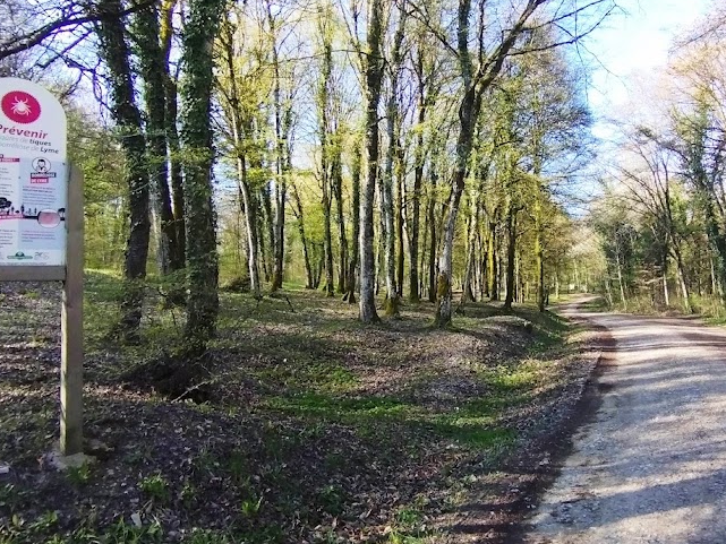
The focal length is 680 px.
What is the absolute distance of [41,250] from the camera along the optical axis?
5.33m

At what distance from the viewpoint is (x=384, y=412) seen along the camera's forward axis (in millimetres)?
9235

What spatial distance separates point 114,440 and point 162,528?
3.77ft

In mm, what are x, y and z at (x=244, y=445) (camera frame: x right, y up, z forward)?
(-1025, -1532, 6329)

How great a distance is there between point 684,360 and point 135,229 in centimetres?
1049

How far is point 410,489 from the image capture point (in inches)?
255

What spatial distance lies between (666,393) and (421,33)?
1296 cm

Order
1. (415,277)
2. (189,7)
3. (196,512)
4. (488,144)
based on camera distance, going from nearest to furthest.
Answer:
(196,512), (189,7), (488,144), (415,277)

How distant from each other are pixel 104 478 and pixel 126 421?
996mm

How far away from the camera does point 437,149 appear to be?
82.1 feet

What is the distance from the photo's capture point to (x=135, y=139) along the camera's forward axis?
371 inches

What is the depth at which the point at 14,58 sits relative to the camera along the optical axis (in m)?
5.91

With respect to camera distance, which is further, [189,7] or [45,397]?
[189,7]

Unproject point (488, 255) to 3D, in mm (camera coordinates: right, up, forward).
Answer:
(7843, 1055, 41774)

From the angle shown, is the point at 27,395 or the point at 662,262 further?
the point at 662,262

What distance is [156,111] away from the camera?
10.5 meters

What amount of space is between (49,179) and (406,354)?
909 centimetres

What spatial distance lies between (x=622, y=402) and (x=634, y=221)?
44139 mm

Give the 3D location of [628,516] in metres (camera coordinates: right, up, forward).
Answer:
(2.10, -1.94, 5.25)

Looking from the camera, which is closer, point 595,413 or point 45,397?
point 45,397

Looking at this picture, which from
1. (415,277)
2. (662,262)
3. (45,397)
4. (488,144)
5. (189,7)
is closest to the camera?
(45,397)

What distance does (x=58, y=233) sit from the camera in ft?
17.7

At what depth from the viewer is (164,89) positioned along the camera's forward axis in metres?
10.9
